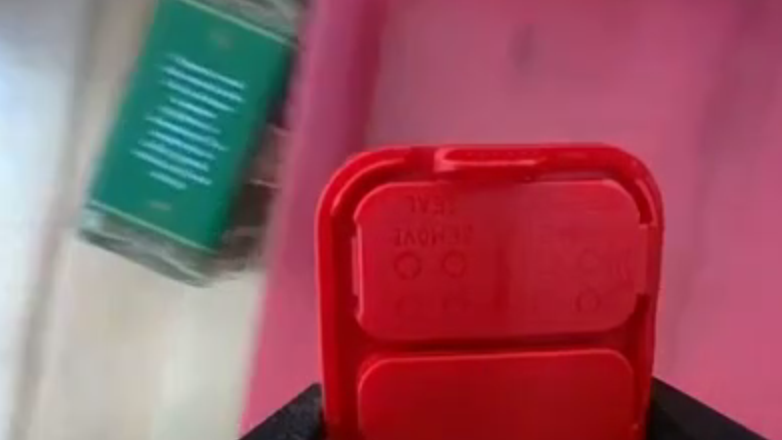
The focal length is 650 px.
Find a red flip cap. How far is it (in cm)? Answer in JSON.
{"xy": [487, 245], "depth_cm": 8.5}
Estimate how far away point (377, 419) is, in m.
0.09
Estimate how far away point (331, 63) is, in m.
0.20
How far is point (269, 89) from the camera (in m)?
0.17
